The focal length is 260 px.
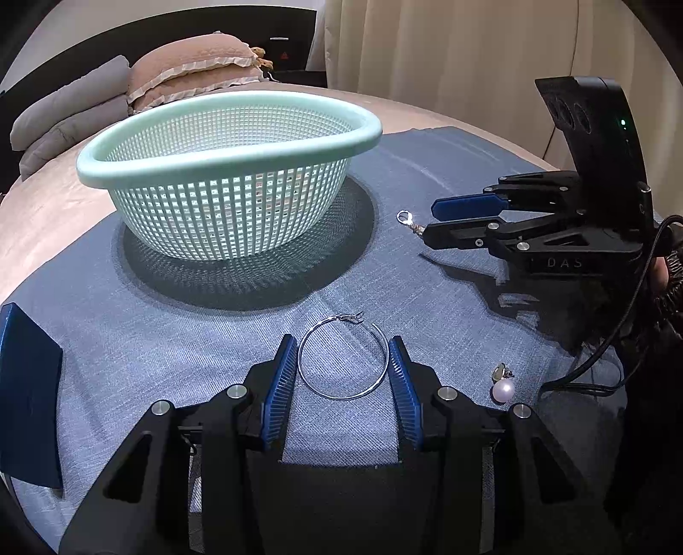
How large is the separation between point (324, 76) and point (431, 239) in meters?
1.751

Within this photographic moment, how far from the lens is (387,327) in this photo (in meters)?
0.130

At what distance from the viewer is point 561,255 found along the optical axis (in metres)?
0.091

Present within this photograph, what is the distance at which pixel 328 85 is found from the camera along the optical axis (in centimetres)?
134.5

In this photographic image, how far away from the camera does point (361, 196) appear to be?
0.216 metres

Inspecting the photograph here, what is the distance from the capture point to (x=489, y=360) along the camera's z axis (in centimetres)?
11.8

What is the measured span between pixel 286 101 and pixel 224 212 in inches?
6.74

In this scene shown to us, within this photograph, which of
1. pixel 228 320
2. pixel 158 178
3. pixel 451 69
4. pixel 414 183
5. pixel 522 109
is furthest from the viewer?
pixel 451 69

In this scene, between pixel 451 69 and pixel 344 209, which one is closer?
pixel 344 209

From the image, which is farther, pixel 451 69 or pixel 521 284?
pixel 451 69

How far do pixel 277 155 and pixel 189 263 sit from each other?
9.8 cm

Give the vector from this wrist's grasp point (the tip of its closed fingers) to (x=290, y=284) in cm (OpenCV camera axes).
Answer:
(-2.6, -3.2, 1.2)

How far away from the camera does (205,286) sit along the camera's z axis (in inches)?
5.26

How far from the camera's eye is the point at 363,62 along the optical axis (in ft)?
3.679

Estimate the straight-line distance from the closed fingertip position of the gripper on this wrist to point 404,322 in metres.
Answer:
0.036

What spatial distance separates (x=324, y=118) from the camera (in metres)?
0.197

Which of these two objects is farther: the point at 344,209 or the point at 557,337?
the point at 344,209

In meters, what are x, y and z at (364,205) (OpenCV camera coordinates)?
(0.020, -0.059, 0.206)

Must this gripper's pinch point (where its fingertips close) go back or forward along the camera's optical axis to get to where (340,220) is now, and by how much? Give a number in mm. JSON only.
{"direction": "forward", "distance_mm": 58}

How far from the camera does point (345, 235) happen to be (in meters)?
0.176

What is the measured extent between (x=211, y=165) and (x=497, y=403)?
157mm

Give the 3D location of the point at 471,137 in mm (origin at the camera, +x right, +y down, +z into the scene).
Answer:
(261, -280, 418)

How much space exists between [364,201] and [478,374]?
157mm

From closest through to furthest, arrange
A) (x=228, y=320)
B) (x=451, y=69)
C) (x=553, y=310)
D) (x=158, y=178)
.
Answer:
1. (x=158, y=178)
2. (x=228, y=320)
3. (x=553, y=310)
4. (x=451, y=69)

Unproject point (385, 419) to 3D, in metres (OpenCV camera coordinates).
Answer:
(0.019, 0.058, 0.097)

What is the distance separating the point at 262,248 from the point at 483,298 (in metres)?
0.137

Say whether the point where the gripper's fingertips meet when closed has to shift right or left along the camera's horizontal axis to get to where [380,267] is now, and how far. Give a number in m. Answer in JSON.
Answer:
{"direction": "right", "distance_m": 0.025}
